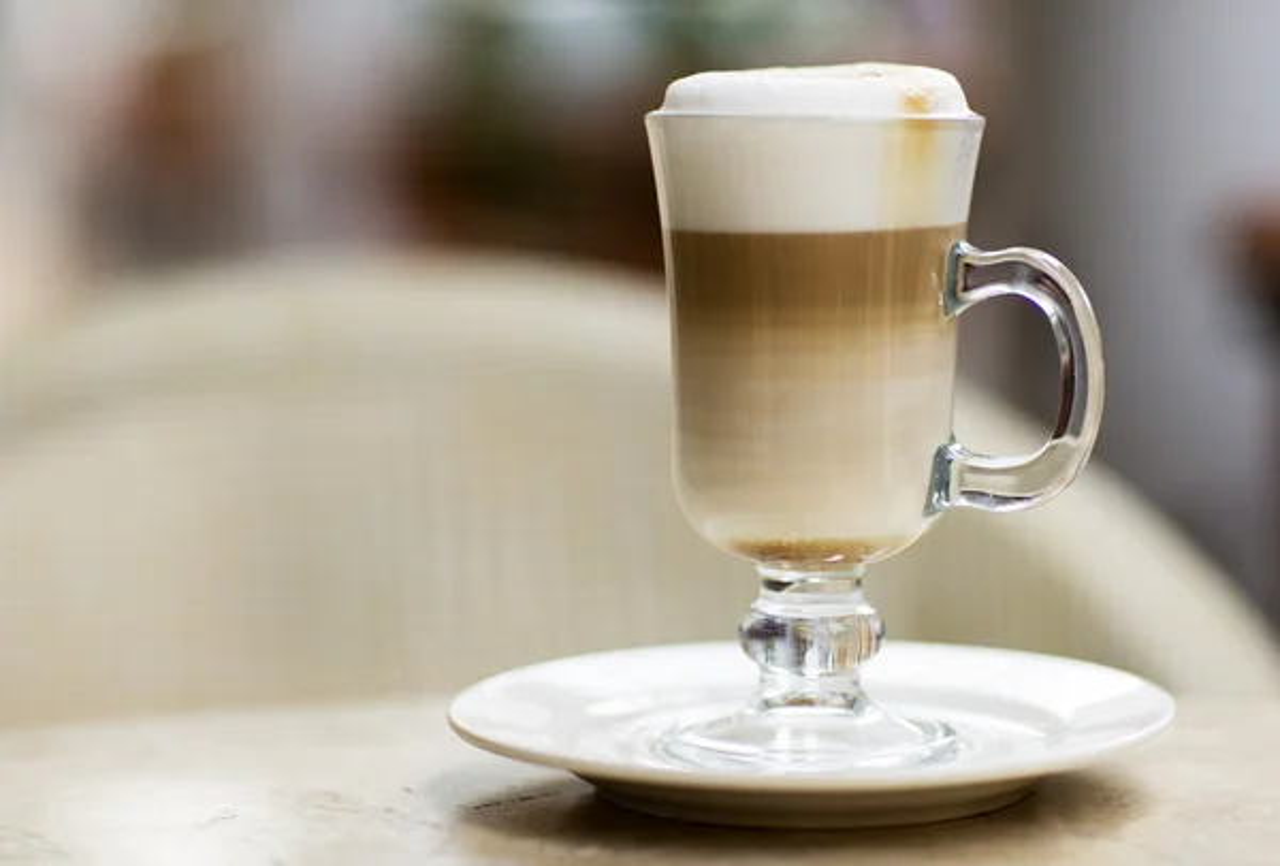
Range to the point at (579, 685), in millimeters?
790 millimeters.
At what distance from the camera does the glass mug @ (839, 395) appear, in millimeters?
735 millimeters.
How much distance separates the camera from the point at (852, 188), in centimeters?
72.7 centimeters.
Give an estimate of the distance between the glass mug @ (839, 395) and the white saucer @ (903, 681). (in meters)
0.098 meters.
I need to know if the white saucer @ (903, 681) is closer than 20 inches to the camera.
No.
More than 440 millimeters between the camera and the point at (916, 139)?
Yes.
